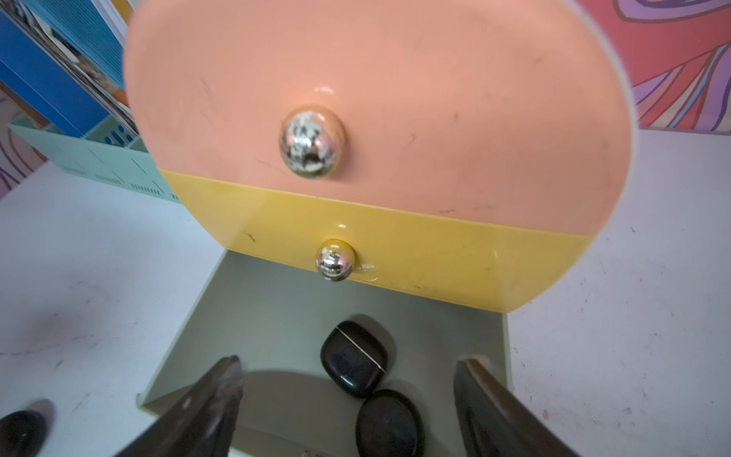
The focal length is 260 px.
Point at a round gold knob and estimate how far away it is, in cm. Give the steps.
Position in the image: (310, 134)
Edges: (279, 142), (345, 142)
Apparent size = 345 - 279 = 66 px
Actual size ≈ 2.3 cm
Distance = focal length * actual size / apparent size = 260 * 2.3 / 66 = 9.1 cm
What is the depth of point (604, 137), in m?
0.074
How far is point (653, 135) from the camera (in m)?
0.368
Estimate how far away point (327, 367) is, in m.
0.216
